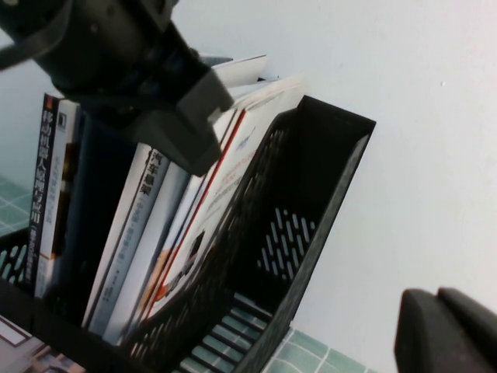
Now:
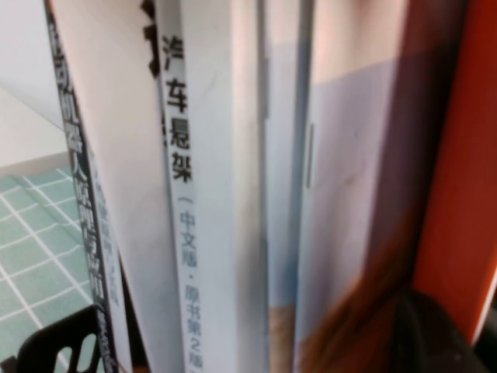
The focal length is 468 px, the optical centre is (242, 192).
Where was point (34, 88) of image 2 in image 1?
out of view
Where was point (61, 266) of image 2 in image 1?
out of view
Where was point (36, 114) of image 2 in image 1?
out of view
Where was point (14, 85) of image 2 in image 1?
out of view
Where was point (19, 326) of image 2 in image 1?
out of view
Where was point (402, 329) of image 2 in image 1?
on the gripper
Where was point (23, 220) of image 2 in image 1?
out of view
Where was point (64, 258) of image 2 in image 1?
out of view
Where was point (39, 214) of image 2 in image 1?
out of view
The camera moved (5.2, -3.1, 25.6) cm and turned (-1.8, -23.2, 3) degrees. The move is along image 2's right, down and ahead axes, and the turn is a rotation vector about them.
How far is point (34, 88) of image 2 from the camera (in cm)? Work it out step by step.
Same point in image 1: out of view, so can't triangulate
Estimated depth ≈ 82.1 cm
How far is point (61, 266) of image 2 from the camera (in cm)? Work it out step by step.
Same point in image 1: out of view, so can't triangulate
Estimated depth ≈ 47.1 cm
